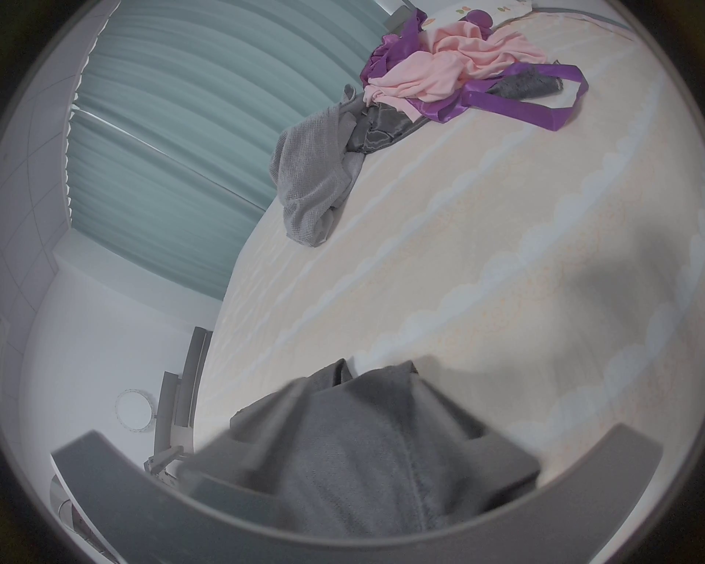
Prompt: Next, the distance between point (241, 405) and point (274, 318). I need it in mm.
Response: 178

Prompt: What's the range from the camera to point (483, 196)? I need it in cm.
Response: 11

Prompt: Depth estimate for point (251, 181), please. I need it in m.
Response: 1.29

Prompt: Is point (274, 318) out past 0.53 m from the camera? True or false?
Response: false

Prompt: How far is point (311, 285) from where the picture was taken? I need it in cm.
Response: 24

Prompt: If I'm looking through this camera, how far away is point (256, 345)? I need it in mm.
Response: 304

